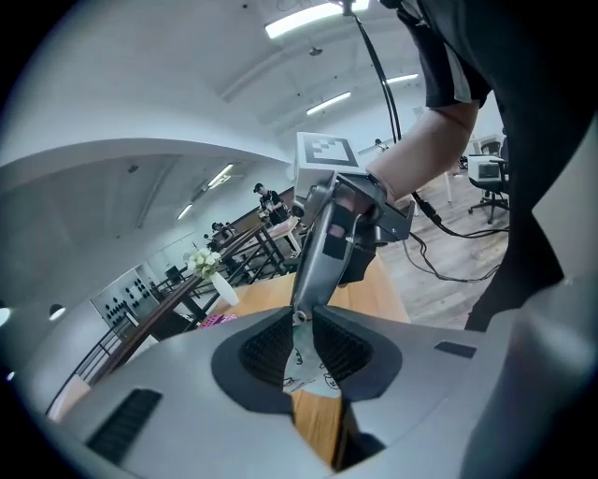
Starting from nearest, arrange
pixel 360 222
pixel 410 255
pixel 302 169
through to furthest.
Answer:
pixel 302 169
pixel 360 222
pixel 410 255

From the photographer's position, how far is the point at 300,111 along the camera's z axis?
10.613ft

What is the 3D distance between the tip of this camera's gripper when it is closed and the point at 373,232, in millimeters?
96

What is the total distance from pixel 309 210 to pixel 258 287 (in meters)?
0.739

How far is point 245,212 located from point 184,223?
2799 millimetres

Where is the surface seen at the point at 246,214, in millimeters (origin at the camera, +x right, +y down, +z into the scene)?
(-2019, -861, 5081)

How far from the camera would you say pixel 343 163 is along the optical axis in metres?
0.119

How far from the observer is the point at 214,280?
0.662m

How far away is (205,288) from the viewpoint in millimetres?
3201

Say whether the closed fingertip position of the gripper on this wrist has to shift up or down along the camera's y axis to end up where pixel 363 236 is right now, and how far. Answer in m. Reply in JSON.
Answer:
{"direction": "up", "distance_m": 0.055}

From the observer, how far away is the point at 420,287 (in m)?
0.954

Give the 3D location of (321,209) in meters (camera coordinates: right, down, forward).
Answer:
(0.021, -0.027, 0.132)

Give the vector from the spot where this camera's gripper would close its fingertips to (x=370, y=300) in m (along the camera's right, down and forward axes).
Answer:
(0.198, 0.132, 0.257)

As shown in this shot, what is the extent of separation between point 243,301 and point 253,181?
4.905 metres

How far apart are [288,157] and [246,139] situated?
2356mm

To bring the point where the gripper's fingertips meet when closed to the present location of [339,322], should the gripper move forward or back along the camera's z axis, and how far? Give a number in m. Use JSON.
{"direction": "back", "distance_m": 0.040}

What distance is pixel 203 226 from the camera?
521.4cm

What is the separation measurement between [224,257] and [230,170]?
4434 millimetres

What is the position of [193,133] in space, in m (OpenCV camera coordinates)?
(-1.153, -1.135, 1.106)

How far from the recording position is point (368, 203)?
0.439ft

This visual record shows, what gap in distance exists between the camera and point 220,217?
17.027ft

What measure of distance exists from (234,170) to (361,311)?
5.433 metres

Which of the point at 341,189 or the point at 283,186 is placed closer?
the point at 341,189

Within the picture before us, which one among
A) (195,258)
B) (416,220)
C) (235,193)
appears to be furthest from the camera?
(235,193)

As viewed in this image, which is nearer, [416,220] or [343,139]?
[343,139]

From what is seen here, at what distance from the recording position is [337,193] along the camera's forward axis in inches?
4.79

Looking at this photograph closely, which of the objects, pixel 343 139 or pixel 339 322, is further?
pixel 343 139
